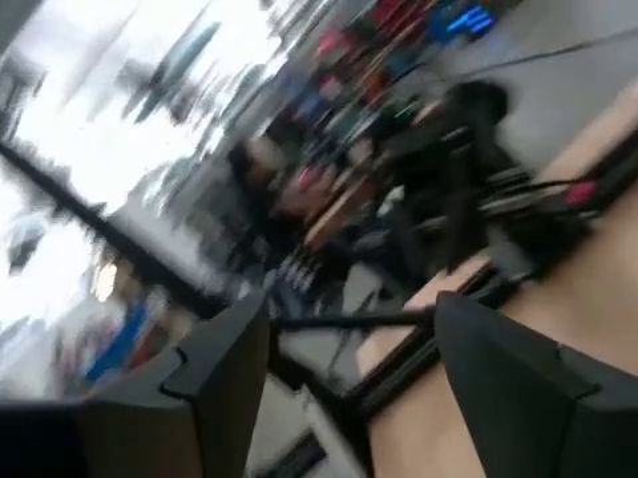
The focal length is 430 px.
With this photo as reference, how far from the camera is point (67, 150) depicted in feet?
13.013

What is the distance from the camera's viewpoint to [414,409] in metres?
0.555

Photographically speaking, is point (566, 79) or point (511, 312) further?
point (566, 79)

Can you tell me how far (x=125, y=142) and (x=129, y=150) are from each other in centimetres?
8.0

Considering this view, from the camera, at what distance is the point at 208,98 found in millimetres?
4235

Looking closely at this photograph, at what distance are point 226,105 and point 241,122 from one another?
0.218m

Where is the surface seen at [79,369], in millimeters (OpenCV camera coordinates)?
(-2235, 1218, 3997)

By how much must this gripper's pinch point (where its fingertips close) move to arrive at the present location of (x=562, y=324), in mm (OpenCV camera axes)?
(248, 73, 347)

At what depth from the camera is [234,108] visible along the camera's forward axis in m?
4.304

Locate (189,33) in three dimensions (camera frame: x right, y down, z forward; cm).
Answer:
(-126.0, -199.6, 415.8)

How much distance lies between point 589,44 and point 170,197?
12.028 feet

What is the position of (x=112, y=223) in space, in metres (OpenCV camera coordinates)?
(-0.255, -0.019, 0.531)

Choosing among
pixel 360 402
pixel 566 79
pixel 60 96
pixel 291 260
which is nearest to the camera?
pixel 360 402

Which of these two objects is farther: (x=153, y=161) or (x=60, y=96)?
(x=153, y=161)

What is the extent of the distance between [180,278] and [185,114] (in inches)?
157.98

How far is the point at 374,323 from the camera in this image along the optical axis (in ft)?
1.888

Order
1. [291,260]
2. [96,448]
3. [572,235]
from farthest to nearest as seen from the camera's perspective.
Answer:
1. [291,260]
2. [572,235]
3. [96,448]

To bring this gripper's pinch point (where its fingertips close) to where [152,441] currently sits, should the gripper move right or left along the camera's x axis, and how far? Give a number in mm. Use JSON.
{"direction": "left", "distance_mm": 28}

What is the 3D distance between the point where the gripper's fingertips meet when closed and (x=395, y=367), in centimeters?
55.3

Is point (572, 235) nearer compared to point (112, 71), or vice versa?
point (572, 235)

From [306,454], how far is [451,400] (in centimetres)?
26.9

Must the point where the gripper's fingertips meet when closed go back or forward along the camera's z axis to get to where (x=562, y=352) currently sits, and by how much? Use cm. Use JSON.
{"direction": "back", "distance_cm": 3.7}

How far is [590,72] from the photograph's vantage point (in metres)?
2.721

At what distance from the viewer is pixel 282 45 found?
4421 millimetres

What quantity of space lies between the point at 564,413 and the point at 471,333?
0.089 ft

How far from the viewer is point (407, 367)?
1.979 feet

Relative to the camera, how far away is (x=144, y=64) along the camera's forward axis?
13.230 feet
